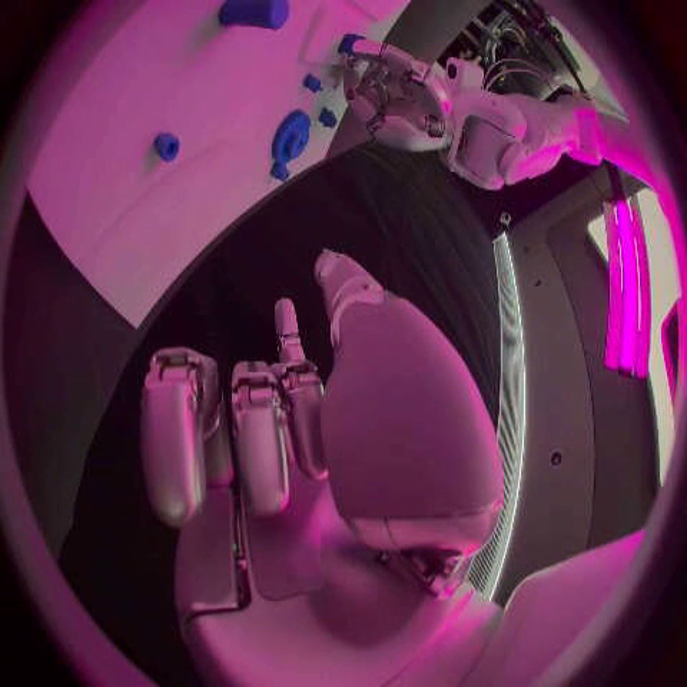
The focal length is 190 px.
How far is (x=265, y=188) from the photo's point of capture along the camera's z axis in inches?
9.30

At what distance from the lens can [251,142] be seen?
14.8 centimetres

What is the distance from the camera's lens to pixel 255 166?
7.25 inches

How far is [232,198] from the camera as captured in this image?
0.189 metres

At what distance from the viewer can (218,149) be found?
12.1 cm

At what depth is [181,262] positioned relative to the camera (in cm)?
17.3

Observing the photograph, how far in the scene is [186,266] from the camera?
0.188m

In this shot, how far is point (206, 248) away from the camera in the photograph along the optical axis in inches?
8.12

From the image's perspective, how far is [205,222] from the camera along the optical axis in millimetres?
174
